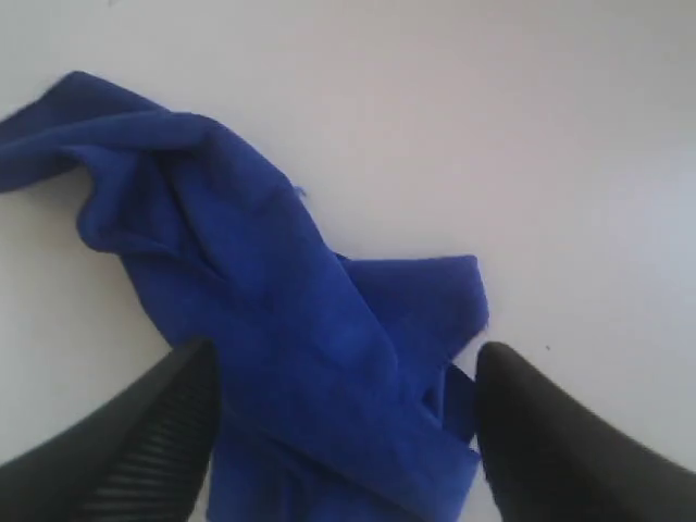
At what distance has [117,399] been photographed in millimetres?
89

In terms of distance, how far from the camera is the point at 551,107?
1.163 feet

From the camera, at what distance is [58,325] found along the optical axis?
30.4cm

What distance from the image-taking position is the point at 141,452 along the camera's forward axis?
77 millimetres

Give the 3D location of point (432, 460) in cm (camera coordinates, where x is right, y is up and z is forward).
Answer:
(4.5, -11.6, 28.5)

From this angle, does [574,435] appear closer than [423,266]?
Yes

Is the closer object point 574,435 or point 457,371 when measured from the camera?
point 574,435

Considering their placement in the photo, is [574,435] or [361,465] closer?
[574,435]

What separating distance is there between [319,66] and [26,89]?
0.17 m

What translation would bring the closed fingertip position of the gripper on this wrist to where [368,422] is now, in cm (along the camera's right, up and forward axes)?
(1.2, -6.5, 16.6)

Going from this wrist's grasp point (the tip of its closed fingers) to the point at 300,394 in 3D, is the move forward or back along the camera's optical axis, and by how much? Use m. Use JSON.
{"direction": "forward", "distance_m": 0.169}

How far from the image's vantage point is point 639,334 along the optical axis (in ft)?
1.14

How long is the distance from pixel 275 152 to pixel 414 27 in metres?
0.12

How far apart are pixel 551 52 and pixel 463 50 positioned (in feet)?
0.20

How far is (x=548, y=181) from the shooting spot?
1.149 feet

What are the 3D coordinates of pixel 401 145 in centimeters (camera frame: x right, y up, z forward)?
(3.5, 6.0, 33.9)

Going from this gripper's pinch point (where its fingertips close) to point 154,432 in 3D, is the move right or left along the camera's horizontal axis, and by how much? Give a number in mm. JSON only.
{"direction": "left", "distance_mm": 29}

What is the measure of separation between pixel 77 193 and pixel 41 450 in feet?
0.89

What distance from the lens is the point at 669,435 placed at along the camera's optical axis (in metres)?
0.34

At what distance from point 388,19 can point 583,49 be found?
0.13 m

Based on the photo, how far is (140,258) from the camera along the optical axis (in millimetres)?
304

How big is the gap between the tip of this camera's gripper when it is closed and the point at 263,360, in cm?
18.0

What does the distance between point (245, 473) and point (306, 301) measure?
0.10m

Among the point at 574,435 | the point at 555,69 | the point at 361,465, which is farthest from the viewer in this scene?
the point at 555,69

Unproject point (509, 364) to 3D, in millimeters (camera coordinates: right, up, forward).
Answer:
(32, -24, 104)

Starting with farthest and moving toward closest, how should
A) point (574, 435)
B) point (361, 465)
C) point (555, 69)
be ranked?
point (555, 69) > point (361, 465) > point (574, 435)

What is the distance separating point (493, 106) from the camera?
34.9cm
